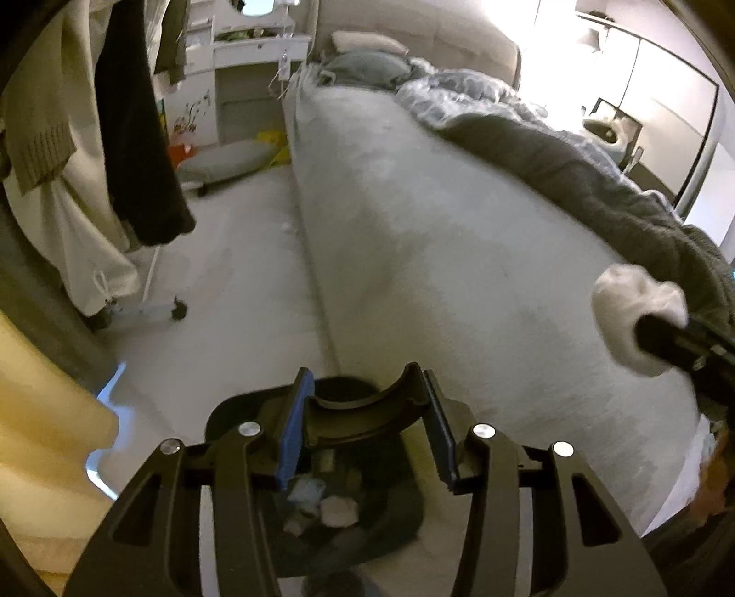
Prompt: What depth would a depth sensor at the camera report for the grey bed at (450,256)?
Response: 26.2 cm

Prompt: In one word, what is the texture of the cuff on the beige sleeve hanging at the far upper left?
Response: Ribbed

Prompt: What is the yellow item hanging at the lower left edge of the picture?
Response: A curtain or draped fabric

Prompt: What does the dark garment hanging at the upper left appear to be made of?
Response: Fabric

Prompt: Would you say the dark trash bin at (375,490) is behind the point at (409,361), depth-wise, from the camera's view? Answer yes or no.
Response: yes

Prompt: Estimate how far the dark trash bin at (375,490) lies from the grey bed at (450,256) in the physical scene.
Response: 43.1 cm

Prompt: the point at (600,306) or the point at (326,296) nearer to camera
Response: the point at (600,306)

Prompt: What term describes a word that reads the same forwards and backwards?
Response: A palindrome

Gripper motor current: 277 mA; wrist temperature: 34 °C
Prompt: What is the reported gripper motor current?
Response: 277 mA

